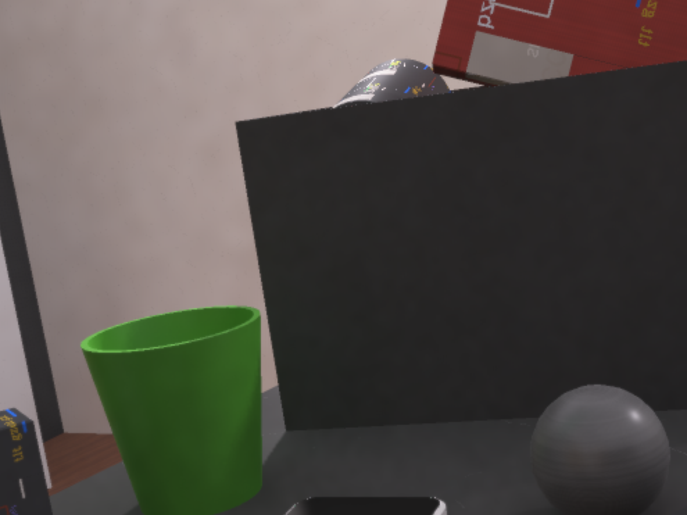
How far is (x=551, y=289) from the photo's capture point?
507mm

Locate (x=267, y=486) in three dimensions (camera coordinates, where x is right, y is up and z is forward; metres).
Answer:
(-0.036, -0.108, 0.488)

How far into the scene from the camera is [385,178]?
0.523 meters

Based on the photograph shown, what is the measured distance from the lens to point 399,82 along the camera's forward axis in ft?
1.980

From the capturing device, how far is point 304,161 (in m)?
0.534

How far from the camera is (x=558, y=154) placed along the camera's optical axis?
0.494 metres

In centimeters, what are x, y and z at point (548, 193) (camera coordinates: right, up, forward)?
(10.1, 3.1, 49.9)

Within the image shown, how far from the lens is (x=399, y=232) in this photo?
0.526 meters

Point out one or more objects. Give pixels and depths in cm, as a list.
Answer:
- box (590, 7): 53.6 cm
- cup (185, 407): 44.8 cm

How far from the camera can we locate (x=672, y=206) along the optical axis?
48.2 cm

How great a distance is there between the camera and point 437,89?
2.085 feet
